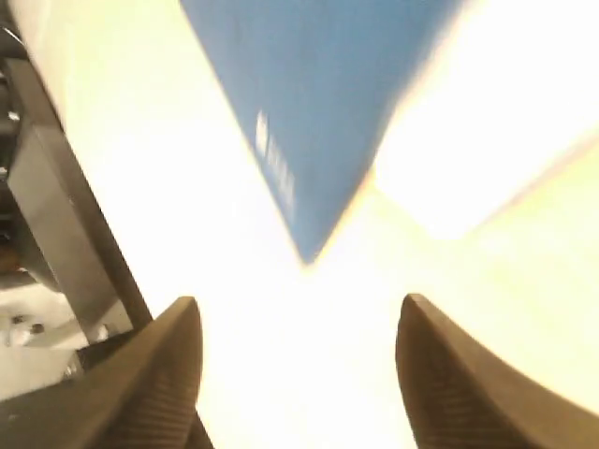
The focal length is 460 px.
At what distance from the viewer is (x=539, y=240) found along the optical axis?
0.158 m

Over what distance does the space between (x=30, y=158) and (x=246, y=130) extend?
29.8 centimetres

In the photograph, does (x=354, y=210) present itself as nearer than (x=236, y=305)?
Yes

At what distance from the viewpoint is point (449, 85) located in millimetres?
177

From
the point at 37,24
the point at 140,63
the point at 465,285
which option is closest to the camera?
the point at 465,285

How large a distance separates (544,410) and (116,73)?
14.79 inches

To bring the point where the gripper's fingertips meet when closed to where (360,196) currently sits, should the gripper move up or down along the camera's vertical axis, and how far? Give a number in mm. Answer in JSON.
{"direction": "up", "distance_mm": 36}

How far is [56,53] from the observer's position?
0.458 meters

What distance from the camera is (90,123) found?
1.343 feet

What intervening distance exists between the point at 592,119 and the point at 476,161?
1.51 inches

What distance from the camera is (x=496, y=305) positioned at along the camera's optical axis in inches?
6.68

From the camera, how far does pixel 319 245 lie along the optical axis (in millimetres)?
227

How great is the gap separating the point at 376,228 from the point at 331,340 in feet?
0.205

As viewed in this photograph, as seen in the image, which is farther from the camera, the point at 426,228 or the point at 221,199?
the point at 221,199

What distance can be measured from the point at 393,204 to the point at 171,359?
0.130 m

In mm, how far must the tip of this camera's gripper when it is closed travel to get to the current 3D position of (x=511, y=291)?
89

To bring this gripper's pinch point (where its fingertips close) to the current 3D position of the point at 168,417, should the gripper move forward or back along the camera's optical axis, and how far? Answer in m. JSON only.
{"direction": "back", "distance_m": 0.034}

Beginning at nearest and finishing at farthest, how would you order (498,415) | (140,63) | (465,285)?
(498,415) < (465,285) < (140,63)

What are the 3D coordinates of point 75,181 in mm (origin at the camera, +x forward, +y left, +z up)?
(451, 216, 23)

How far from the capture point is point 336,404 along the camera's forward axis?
0.226 meters

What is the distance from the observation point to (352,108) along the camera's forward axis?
8.23 inches

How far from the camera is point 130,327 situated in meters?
0.406

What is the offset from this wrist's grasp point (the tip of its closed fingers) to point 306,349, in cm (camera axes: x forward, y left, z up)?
(11.8, -0.5, -4.2)

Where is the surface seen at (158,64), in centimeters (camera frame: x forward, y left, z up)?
(32.4, 9.7, 9.9)

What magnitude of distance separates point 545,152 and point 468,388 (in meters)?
0.108

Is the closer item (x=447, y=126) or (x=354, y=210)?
(x=447, y=126)

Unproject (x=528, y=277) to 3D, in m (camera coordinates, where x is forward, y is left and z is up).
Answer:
(0.161, -0.080, -0.025)
